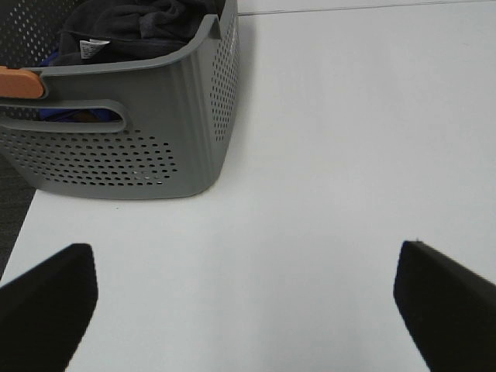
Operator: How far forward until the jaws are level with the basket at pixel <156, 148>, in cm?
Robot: That'd be 24.8 centimetres.
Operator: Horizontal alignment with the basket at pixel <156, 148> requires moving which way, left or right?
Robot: left
